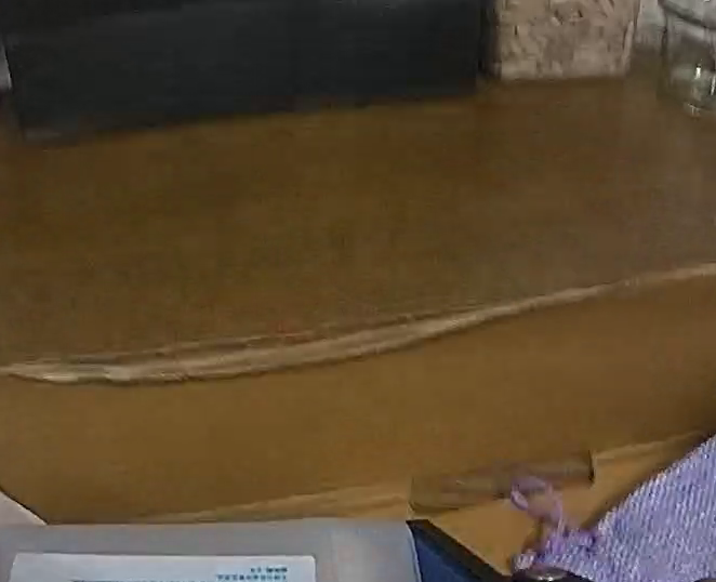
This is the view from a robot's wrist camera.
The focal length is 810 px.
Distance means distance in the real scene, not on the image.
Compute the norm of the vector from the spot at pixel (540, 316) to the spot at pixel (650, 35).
369 mm

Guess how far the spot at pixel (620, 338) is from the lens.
217 mm

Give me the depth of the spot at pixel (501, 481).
232 mm

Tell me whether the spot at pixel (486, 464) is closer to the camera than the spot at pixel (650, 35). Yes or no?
yes

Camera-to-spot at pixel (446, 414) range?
217 mm

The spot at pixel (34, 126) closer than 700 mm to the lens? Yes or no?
yes

